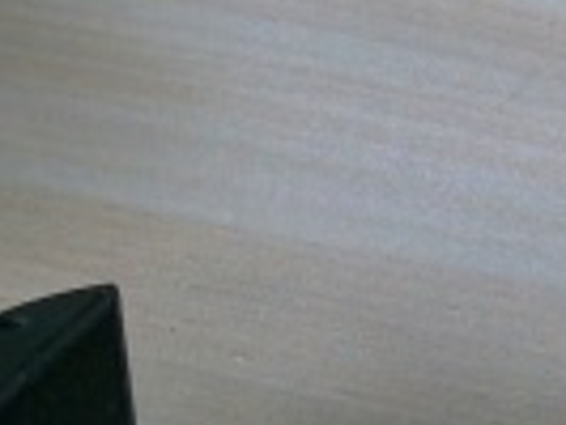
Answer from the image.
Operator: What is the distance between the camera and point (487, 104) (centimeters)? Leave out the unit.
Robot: 13.9
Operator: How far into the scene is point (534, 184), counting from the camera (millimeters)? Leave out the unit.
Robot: 133
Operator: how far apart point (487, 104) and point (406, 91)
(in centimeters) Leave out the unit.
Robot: 1.3
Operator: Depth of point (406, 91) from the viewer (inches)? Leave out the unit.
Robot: 5.7
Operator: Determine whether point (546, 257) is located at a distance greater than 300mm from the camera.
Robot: No.
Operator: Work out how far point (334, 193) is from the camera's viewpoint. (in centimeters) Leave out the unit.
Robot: 14.1
